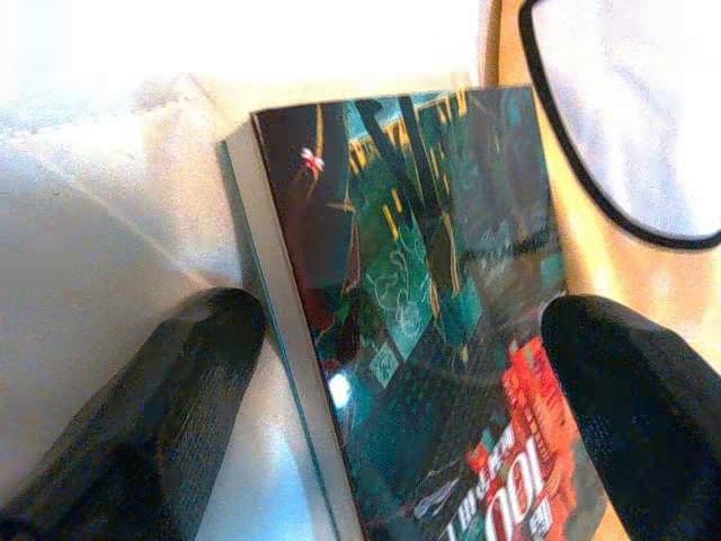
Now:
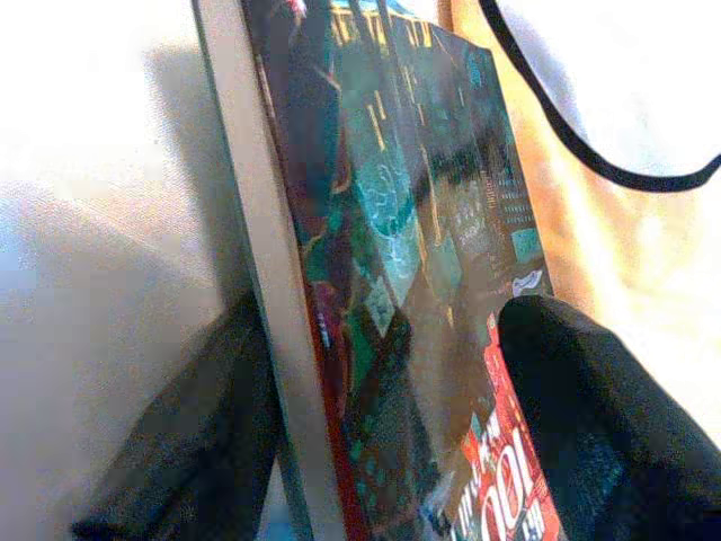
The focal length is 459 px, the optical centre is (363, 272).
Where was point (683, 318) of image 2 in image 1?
hidden
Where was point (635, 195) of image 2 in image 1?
[652, 250]
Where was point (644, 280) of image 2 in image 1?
hidden
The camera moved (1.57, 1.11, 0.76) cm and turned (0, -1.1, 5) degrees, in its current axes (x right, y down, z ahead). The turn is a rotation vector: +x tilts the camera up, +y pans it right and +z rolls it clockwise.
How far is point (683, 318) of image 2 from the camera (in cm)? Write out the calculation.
In image 1: hidden, so can't triangulate
Depth by eye ≈ 19.7 cm
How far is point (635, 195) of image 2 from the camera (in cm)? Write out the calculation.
In image 1: (652, 250)
Lens distortion: small
Corrected for the turn = (652, 250) rotated by (0, 1.1, -5) degrees = (661, 224)
Disparity in y = 224 − 195 = 29 px
Pixels from centre = 224 − 272 = -48 px
Depth = (focal length × move down − pixels from centre × move ahead) / disparity = (459 × 1.11 − (-48) × 0.76) / 29 = (509.49 − (-36.48)) / 29 = 545.97 / 29 = 18.8 cm
